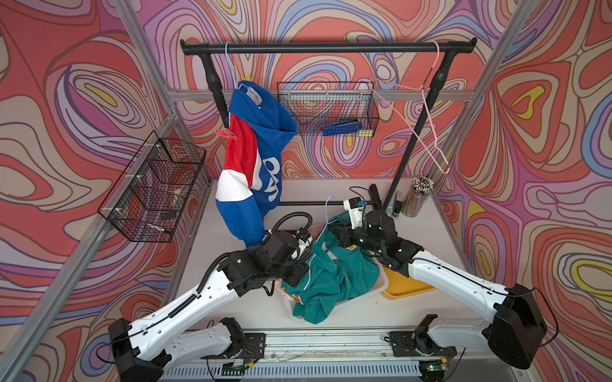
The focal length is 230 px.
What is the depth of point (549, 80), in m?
0.645
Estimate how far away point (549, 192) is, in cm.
64.4
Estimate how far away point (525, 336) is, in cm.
40.9
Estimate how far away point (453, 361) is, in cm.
71.9
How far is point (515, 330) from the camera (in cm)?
40.0
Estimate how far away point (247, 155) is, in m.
0.611
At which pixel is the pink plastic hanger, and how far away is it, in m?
(406, 100), 0.967 m
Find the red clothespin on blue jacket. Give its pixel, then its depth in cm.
(228, 134), 53.9 cm
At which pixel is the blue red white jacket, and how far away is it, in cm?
(245, 192), 57.4 cm
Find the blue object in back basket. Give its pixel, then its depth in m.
(355, 126), 0.881 m
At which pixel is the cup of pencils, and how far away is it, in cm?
(422, 186), 94.5 cm
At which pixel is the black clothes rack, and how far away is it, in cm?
(207, 50), 52.4 cm
